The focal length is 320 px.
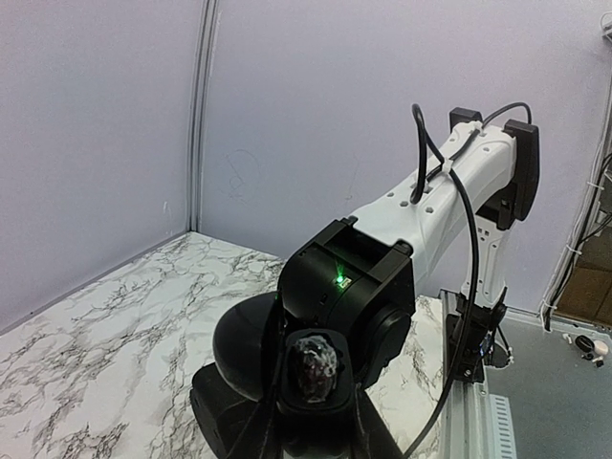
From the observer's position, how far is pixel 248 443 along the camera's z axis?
0.209 ft

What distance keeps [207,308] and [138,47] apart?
58.7cm

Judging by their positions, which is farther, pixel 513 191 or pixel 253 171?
pixel 253 171

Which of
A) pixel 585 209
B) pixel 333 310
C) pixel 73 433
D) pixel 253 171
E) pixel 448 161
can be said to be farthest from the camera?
pixel 253 171

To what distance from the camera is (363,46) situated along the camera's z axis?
2.093 feet

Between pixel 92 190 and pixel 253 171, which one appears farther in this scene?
pixel 253 171

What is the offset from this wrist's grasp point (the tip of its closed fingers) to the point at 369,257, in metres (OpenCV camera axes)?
(0.035, -0.039, 0.108)

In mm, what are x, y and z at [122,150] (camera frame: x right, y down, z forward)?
(-425, -192, 624)

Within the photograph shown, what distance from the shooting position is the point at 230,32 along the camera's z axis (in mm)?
725

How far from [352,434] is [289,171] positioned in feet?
2.50

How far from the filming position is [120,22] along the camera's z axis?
489 millimetres

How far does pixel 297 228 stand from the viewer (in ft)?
2.77

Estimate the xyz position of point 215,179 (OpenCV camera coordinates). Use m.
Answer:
(-0.275, -0.162, 0.885)

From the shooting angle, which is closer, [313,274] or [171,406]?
[313,274]

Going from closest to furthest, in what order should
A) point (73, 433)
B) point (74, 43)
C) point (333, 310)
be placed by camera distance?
point (333, 310), point (73, 433), point (74, 43)

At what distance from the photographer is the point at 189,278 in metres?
0.66

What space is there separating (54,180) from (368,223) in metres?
0.60

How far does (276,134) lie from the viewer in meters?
0.78

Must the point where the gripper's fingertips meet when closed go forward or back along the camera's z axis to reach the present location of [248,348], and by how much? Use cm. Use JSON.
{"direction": "back", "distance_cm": 1.8}

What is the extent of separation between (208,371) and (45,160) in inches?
21.69

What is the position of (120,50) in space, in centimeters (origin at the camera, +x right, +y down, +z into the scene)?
(-40.5, -39.2, 52.0)

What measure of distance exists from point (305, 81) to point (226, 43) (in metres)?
0.26

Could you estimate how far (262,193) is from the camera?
0.85 metres

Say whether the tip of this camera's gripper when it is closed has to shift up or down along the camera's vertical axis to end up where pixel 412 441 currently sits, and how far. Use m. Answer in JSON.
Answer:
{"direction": "down", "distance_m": 0.219}

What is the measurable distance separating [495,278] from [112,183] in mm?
764

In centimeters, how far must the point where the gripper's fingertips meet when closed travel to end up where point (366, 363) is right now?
8.6

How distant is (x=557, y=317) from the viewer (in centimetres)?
66.8
